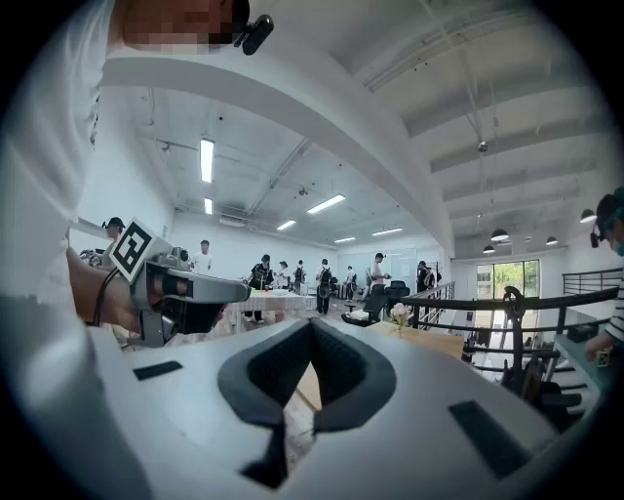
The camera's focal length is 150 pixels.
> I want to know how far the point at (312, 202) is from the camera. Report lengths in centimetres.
501.0 cm
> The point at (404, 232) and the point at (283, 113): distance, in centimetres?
646.9 cm
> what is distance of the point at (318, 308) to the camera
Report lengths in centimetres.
438.5 cm
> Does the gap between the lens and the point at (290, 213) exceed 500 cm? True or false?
True
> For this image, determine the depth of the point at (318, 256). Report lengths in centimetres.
671.3 cm
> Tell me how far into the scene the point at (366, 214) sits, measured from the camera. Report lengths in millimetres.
5678 mm
